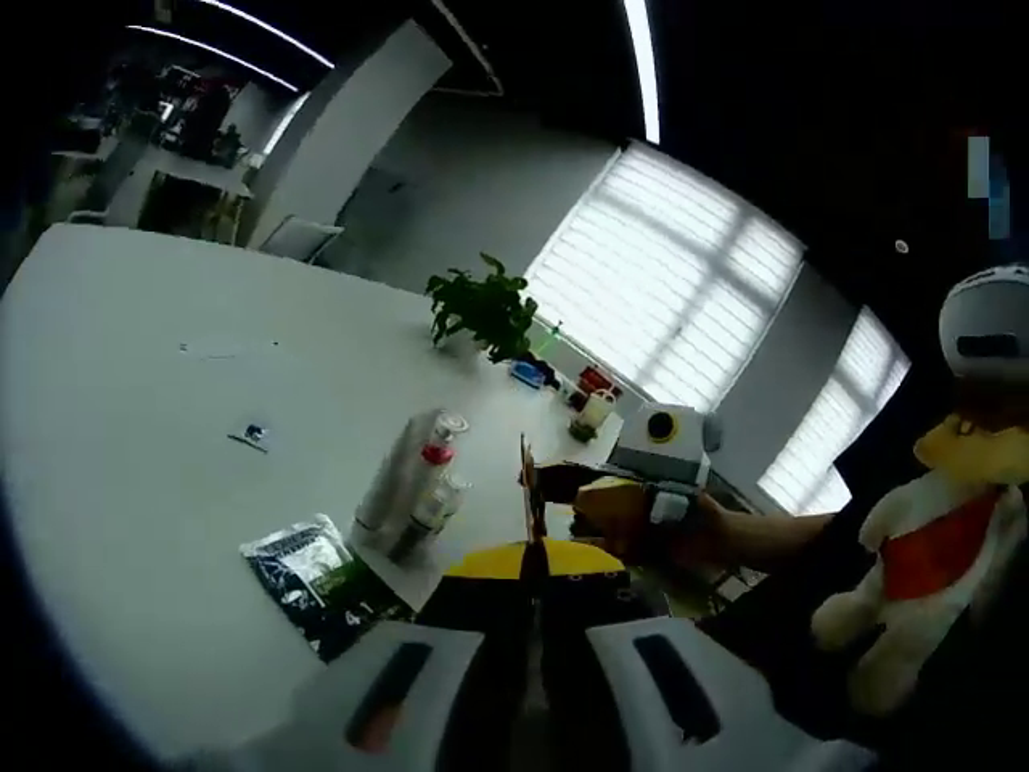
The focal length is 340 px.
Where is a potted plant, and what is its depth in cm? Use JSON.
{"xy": [487, 309], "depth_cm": 99.7}
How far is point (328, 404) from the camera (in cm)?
49.3
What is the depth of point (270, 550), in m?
0.231
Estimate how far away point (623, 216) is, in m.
2.356
